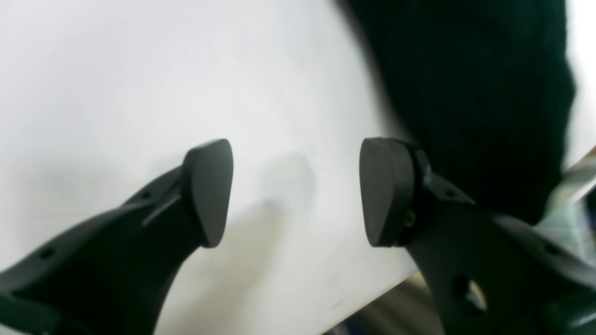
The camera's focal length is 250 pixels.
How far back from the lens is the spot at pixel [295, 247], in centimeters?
15.5 centimeters
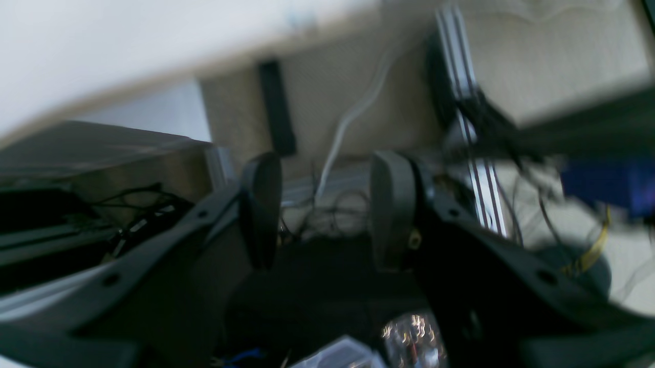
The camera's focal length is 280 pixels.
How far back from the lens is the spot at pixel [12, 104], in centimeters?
22.5 centimeters
